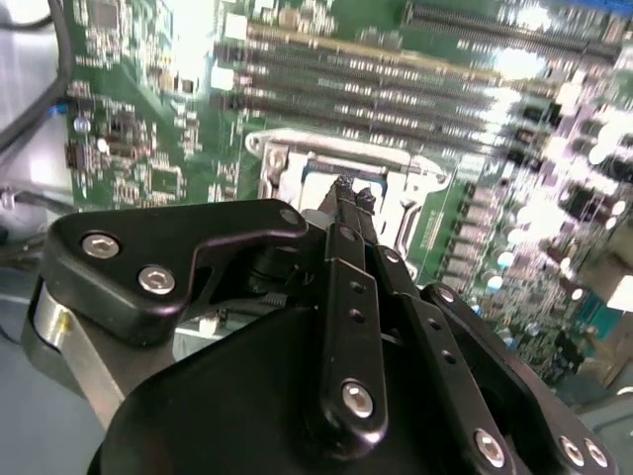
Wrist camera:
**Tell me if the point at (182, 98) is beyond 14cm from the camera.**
Yes.

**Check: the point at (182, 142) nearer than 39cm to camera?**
Yes.

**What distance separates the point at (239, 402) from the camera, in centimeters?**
Approx. 6.2cm.

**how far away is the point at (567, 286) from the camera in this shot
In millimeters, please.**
Approx. 212mm.

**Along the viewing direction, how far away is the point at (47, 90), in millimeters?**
Approx. 168mm.

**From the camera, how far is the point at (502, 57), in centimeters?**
Approx. 17.0cm.

